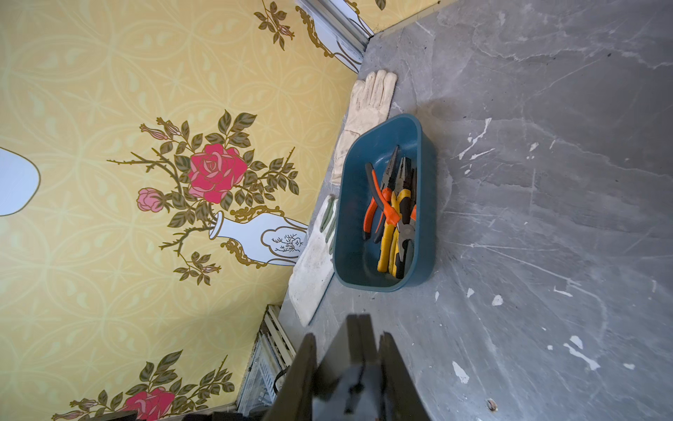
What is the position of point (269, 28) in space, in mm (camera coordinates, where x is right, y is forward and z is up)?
(-165, 525, 378)

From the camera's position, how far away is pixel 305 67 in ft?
1.879

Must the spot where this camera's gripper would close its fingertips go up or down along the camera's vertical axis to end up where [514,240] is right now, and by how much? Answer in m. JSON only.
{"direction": "up", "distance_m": 0.020}

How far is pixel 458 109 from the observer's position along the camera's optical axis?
357mm

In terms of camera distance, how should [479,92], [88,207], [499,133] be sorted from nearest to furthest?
1. [499,133]
2. [479,92]
3. [88,207]

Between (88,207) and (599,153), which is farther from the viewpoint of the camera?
(88,207)

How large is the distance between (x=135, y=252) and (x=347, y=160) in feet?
1.508

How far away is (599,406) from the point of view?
19.2cm

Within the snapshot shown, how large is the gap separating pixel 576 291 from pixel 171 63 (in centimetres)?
67.7

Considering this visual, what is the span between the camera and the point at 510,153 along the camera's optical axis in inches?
11.37

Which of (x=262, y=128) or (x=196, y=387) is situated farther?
(x=196, y=387)

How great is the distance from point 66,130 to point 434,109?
61.5cm

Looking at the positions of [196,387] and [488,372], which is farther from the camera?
[196,387]

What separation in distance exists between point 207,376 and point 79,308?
30.7 cm

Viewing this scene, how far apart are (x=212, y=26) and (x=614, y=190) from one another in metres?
0.654

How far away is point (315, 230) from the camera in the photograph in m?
0.549

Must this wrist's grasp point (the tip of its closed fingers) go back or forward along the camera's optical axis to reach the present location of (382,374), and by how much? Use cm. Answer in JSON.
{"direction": "back", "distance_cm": 2.1}

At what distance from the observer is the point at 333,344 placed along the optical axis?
81mm

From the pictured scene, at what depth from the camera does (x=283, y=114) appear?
22.38 inches

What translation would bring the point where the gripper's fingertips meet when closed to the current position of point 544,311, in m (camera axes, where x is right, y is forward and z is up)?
(0.196, 0.136, -0.040)

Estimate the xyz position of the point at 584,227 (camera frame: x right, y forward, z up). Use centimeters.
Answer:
(22.9, 22.5, -1.4)

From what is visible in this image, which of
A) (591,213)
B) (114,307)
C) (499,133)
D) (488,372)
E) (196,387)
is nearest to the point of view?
(591,213)

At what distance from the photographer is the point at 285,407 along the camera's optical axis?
0.061 m

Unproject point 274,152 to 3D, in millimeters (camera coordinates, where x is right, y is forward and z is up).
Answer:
(-167, 578, 136)

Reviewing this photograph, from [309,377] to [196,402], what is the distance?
0.753m

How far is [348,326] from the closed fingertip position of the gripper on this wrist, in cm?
2.4

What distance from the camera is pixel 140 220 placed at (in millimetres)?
469
